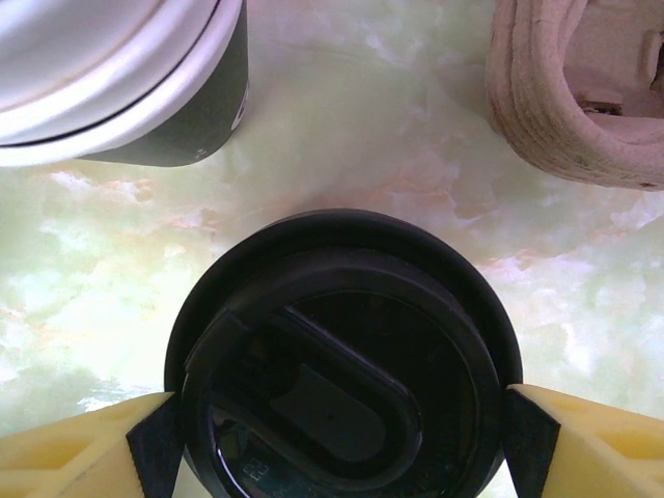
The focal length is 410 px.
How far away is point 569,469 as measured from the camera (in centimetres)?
6.8

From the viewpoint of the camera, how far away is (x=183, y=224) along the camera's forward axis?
6.89 inches

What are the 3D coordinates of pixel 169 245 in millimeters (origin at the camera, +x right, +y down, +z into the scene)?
(-72, -2, 175)

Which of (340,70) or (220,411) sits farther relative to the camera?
(340,70)

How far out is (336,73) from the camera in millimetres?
176

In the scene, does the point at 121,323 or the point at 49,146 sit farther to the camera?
the point at 121,323

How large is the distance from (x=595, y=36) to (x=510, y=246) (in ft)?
0.29

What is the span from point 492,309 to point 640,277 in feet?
0.50

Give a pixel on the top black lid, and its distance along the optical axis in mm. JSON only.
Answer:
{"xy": [342, 311], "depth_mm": 85}

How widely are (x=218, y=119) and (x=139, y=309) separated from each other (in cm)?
9.8

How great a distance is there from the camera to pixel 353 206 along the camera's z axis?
18.1cm

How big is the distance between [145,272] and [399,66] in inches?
5.66

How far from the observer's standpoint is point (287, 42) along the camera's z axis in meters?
0.17

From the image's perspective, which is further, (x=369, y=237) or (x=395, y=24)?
(x=395, y=24)

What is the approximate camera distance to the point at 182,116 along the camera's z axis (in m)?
0.09

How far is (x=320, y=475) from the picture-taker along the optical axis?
0.09 metres

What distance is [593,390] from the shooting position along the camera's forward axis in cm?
20.0

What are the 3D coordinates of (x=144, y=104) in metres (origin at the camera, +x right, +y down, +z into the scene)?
(-0.031, -0.024, 0.066)
